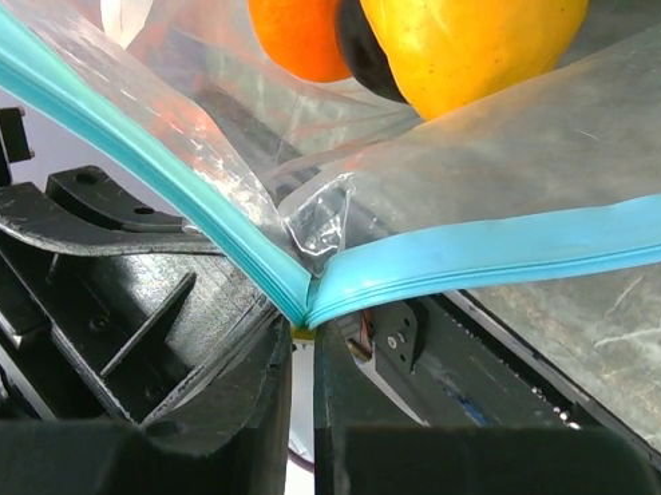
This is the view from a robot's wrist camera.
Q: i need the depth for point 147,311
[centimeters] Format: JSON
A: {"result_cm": 17.0}
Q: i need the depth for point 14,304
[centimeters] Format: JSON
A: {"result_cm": 17.1}
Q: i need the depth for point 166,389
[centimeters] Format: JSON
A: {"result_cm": 16.8}
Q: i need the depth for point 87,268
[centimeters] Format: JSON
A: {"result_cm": 17.9}
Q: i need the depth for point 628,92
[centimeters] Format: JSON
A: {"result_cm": 19.3}
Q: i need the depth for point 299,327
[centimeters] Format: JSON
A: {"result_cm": 14.3}
